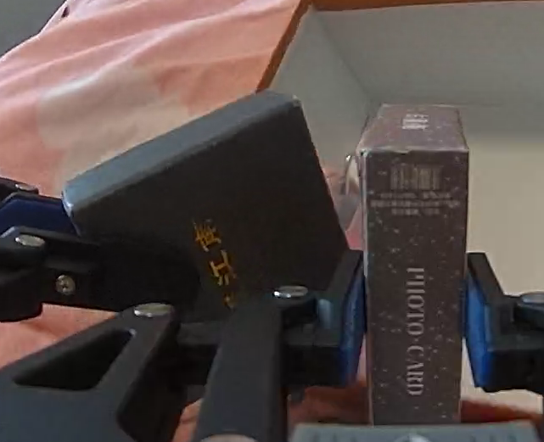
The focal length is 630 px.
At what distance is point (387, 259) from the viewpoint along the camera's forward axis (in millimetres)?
126

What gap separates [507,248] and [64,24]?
0.360 metres

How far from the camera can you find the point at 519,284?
0.334 meters

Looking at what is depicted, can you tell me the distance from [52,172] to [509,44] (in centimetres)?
29.1

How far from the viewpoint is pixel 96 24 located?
0.458 metres

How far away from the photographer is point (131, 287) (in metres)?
0.153

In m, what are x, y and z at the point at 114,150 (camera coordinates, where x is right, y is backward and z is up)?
(-0.103, -0.400, 0.042)

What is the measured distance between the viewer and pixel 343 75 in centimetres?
41.2

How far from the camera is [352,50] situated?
398 millimetres

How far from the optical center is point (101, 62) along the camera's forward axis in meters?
0.423

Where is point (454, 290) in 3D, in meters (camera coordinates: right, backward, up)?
(0.036, -0.124, -0.015)

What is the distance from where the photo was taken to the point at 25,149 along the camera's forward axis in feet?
1.275

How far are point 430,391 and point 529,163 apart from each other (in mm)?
276

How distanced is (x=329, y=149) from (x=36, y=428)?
358mm

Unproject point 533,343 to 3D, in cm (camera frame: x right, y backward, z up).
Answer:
(3.9, -9.0, -2.0)

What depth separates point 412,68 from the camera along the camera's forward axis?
39.4 cm

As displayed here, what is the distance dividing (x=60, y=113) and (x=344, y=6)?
195mm
